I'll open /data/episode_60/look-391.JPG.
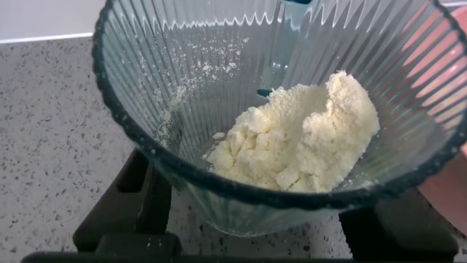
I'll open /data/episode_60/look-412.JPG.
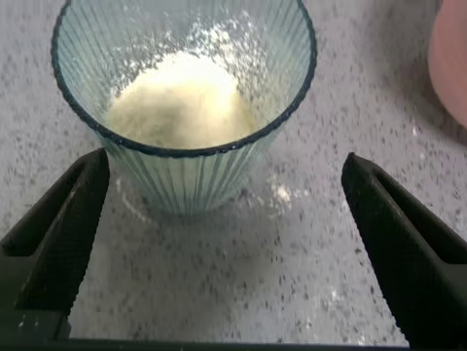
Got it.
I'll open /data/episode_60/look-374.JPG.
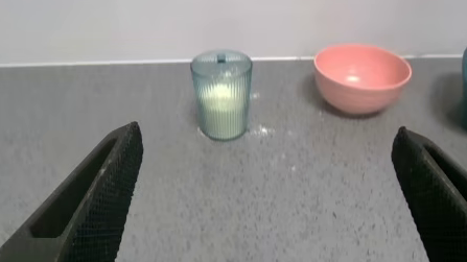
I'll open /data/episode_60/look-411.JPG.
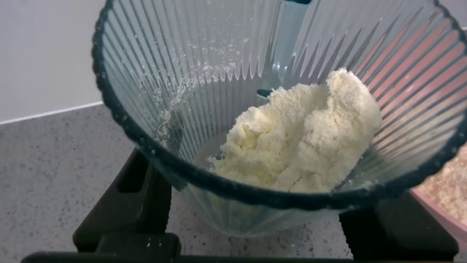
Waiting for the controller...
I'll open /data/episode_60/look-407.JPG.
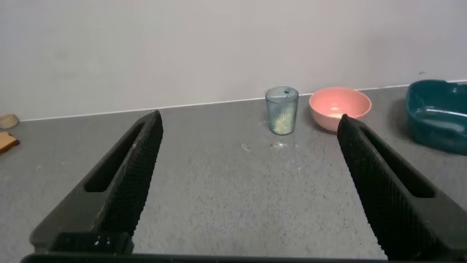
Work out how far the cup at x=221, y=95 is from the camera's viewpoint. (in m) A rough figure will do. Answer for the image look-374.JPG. Approx. 0.45 m.
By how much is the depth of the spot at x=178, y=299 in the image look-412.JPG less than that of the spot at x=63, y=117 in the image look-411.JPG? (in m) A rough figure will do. 0.14 m.
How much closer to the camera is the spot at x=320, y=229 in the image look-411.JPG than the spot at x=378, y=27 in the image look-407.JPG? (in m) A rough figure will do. 0.46 m.
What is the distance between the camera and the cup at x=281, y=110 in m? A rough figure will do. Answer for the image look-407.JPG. Approx. 0.59 m.
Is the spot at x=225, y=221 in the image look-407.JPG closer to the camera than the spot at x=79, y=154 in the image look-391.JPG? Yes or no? No.
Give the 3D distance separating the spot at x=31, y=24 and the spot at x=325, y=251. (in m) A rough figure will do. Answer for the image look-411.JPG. Approx. 0.33 m.
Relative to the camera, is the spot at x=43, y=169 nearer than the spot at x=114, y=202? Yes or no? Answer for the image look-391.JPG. No.
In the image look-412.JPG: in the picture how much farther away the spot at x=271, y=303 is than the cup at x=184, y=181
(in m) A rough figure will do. Approx. 0.06 m.
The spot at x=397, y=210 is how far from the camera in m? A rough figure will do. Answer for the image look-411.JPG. Approx. 0.07 m.
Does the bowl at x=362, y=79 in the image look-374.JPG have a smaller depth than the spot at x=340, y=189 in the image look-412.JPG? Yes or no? No.
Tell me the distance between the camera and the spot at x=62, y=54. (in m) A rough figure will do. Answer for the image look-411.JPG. Approx. 0.26 m.
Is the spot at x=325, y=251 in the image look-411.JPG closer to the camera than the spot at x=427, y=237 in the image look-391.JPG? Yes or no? No.
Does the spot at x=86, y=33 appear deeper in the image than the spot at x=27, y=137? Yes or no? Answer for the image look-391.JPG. Yes.
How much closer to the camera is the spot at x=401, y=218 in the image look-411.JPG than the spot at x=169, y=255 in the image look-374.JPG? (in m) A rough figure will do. 0.28 m.
